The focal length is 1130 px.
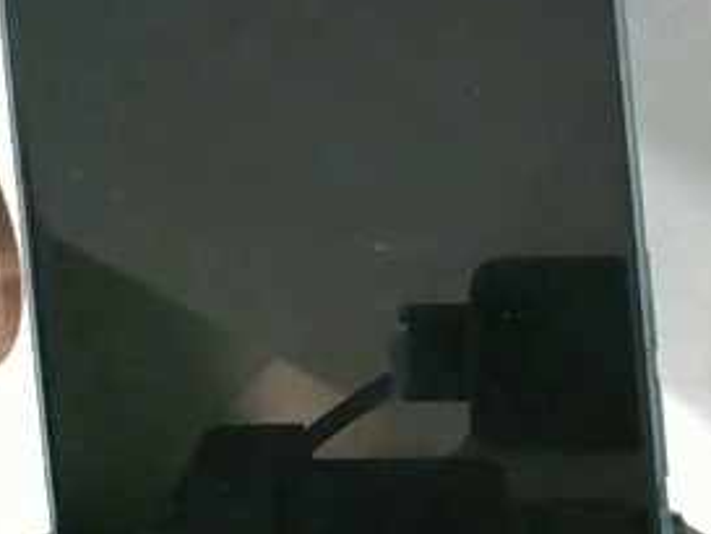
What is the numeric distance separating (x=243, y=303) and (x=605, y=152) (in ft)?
0.138

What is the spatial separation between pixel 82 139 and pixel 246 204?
0.019 metres

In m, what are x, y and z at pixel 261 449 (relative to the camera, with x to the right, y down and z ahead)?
(-0.010, 0.020, 0.121)

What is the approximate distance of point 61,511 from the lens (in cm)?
12.3

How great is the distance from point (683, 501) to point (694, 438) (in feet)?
0.037

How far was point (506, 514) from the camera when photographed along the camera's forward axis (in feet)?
0.391

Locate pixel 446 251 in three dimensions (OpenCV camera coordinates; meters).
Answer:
(0.010, -0.001, 0.122)

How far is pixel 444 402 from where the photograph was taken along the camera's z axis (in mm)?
121

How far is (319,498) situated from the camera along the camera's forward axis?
0.120m

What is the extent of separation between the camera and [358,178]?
123 mm

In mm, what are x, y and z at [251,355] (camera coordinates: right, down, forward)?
(-11, 10, 122)

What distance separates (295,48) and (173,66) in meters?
0.013

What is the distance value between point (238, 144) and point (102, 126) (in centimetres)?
1.5

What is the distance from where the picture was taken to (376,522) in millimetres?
119

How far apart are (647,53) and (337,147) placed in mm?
51

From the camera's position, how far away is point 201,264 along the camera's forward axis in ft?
0.402

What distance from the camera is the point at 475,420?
12.0 cm

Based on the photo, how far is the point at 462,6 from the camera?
123mm
